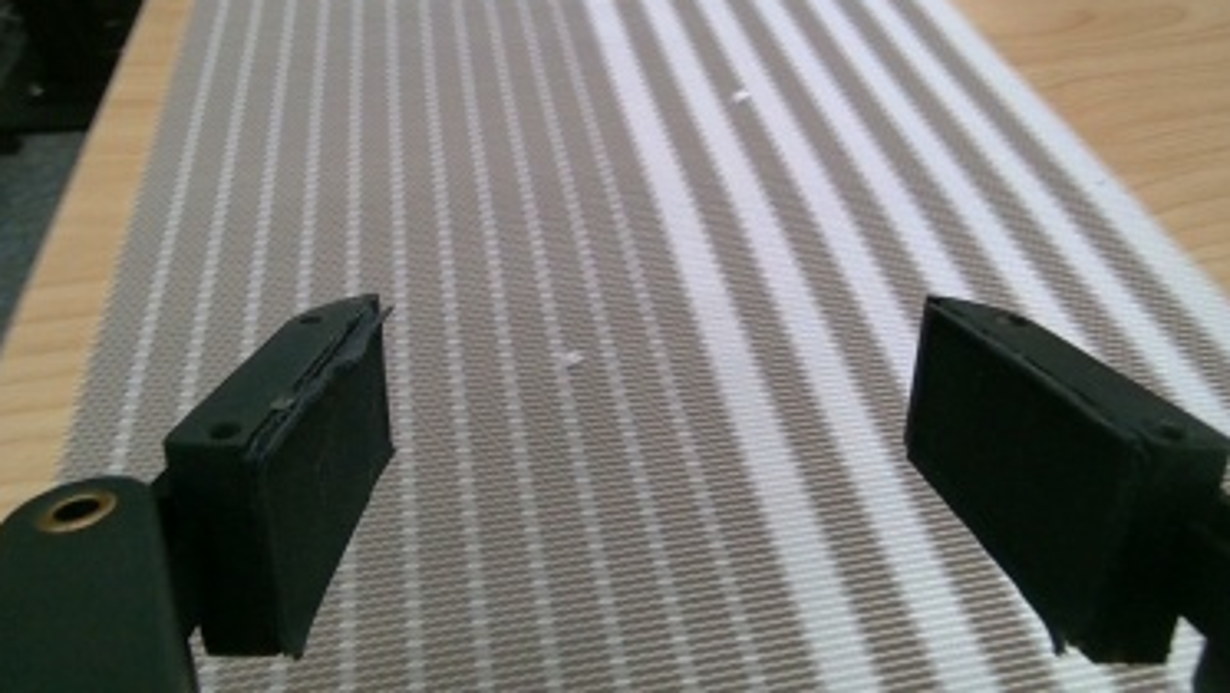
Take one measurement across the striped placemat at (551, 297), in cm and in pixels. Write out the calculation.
True span ≈ 30.3 cm
Opposite edges: (113, 297), (1225, 297)
Apparent span = 1225 − 113 = 1112 px
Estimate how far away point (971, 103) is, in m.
0.249
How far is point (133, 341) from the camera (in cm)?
17.9
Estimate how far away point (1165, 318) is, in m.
0.192
